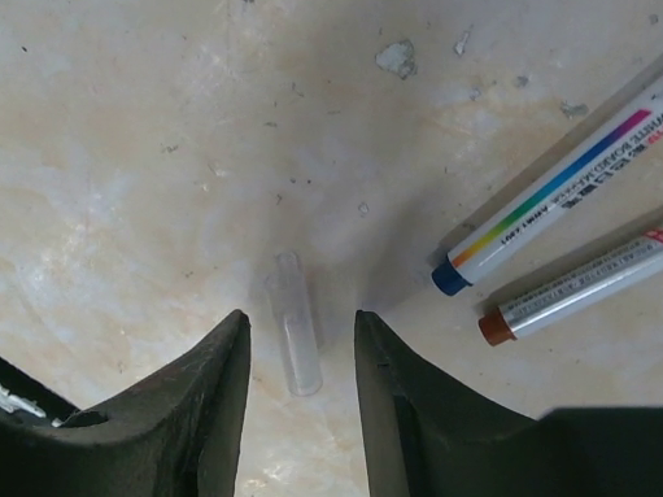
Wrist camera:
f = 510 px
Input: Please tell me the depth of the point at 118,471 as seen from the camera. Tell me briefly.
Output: That's 4.7 cm.
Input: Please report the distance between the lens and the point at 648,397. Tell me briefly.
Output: Around 16.6 cm.
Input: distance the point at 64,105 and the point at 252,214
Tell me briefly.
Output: Roughly 5.5 cm in a straight line.
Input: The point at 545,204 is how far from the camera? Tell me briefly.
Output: Approximately 12.3 cm.
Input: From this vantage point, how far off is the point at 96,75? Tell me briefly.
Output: I'd estimate 12.2 cm.
